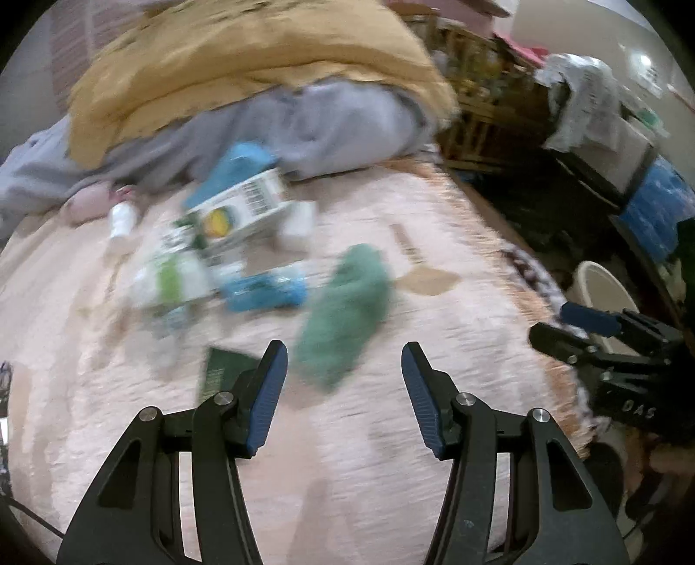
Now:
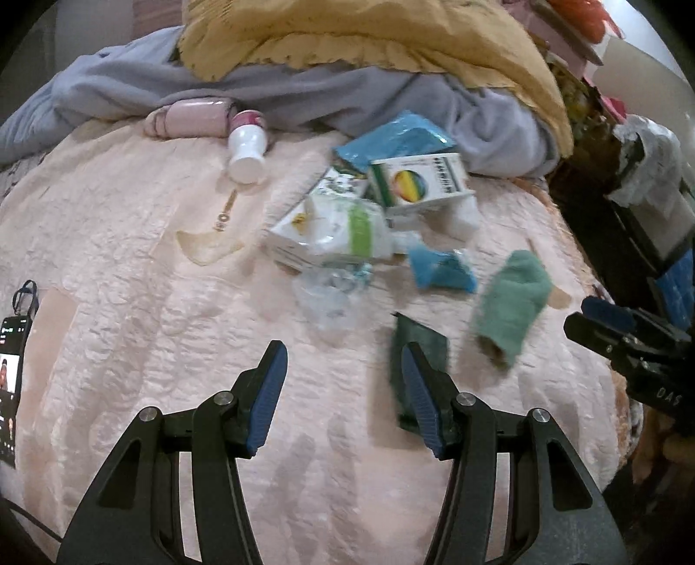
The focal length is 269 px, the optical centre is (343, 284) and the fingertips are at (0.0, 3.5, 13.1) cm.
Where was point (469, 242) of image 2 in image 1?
[313, 251]
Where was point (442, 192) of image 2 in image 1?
[255, 215]
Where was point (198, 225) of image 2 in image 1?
[92, 300]
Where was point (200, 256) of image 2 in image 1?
[93, 324]
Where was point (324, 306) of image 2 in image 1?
[155, 349]
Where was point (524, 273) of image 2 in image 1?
[347, 273]
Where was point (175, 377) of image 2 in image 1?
[87, 414]
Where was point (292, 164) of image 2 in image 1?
[150, 229]
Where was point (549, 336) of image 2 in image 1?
[415, 332]
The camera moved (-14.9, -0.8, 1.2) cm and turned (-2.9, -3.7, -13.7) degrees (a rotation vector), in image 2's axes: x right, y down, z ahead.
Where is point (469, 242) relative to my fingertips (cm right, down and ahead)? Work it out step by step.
Same point in image 1: (313, 251)
Lens distortion: too large to triangulate
Estimated depth ≈ 27.9 cm
Right of the camera ≈ 14.3 cm
Down from the camera ≈ -4.8 cm
From the fingertips = (right, down, depth) - fingertips = (14.3, -4.8, 27.9) - (0.0, 3.5, 13.1) = (14.3, -8.3, 14.8) cm
Between the fingers? no
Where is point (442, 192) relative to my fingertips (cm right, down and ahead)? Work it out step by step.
Same point in image 1: (255, 215)
Lens distortion: too large to triangulate
Estimated depth ≈ 23.6 cm
Right of the camera ≈ 9.6 cm
Down from the camera ≈ -8.9 cm
From the fingertips = (right, down, depth) - fingertips = (9.6, -8.9, 23.6) - (0.0, 3.5, 13.1) = (9.6, -12.4, 10.5) cm
Between the fingers? no
